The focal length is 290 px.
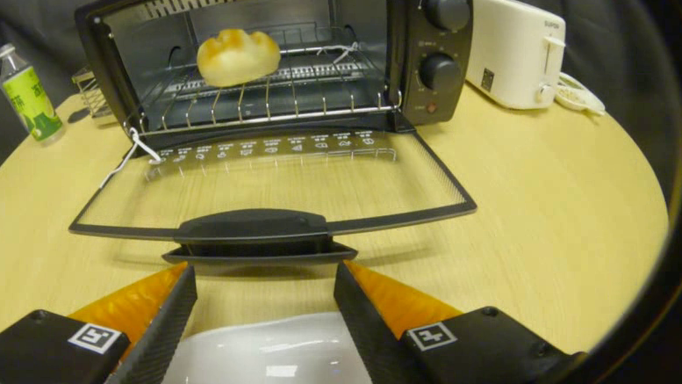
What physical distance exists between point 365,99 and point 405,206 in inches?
4.92

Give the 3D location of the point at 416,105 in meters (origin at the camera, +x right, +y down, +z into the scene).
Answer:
(0.075, -0.090, 0.255)

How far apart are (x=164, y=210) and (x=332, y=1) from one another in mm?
376

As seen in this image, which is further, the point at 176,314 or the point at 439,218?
the point at 439,218

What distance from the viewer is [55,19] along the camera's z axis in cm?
25.7

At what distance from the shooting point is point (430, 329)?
0.082 meters

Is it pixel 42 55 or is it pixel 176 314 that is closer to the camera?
pixel 176 314

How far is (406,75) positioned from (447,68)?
3.8cm

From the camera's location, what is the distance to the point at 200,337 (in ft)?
0.435

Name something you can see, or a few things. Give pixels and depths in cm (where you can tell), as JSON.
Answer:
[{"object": "black toaster oven", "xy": [280, 42]}, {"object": "small wire holder", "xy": [93, 92]}, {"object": "white cord", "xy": [578, 97]}, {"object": "white boxy toaster", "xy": [514, 51]}, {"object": "round pale wooden table", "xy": [556, 222]}, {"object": "golden-brown bread roll", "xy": [238, 56], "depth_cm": 19.9}]

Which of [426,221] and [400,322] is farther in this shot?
[426,221]

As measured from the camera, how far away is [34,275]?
0.426ft

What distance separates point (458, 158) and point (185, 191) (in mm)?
260

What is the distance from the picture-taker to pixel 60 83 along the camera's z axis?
1.226 ft

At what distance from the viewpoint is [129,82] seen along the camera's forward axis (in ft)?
0.607

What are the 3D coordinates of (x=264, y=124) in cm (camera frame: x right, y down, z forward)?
(-6.7, -6.9, 24.4)

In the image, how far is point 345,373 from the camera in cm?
13.1

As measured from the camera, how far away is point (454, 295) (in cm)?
17.2
